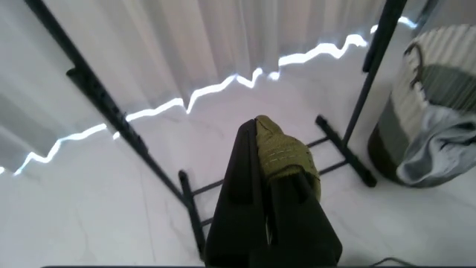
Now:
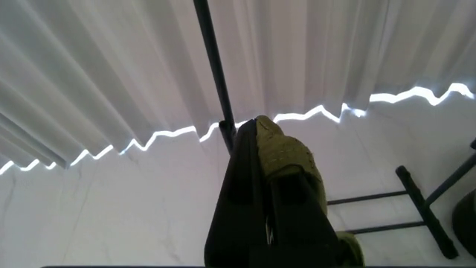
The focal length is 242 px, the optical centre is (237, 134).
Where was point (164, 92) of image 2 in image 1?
[52, 86]
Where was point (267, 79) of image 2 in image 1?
[170, 52]
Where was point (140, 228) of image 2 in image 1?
[50, 253]
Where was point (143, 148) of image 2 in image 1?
[46, 159]
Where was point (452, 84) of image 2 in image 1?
[348, 36]
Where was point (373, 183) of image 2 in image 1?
[297, 137]
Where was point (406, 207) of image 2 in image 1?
[329, 151]
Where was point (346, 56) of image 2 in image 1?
[245, 16]
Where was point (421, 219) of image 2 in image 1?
[344, 159]
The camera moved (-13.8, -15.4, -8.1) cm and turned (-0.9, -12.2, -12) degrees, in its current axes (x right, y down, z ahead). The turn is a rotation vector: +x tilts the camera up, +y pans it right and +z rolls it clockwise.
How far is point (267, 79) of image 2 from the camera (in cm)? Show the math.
In image 1: (170, 52)
Lens distortion: small
Without the rotation = (170, 52) rotated by (0.9, 12.2, 12) degrees = (241, 43)
Parallax in y = 43 - 79 = -36 px
Pixels from centre = 43 - 134 = -91 px
Depth = (focal length * move down - pixels from centre * move ahead) / parallax = (242 * (-15.4) - (-91) * (-8.1)) / (-36) = (-3726.8 - 737.1) / (-36) = -4463.9 / (-36) = 124.0 cm
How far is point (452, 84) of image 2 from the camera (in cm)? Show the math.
In image 1: (348, 36)
Lens distortion: small
Without the rotation = (348, 36) rotated by (0.9, 12.2, 12) degrees = (442, 52)
Parallax in y = 52 - 84 = -32 px
Pixels from centre = 52 - 134 = -82 px
Depth = (focal length * move down - pixels from centre * move ahead) / parallax = (242 * (-15.4) - (-82) * (-8.1)) / (-32) = (-3726.8 - 664.2) / (-32) = -4391 / (-32) = 137.2 cm
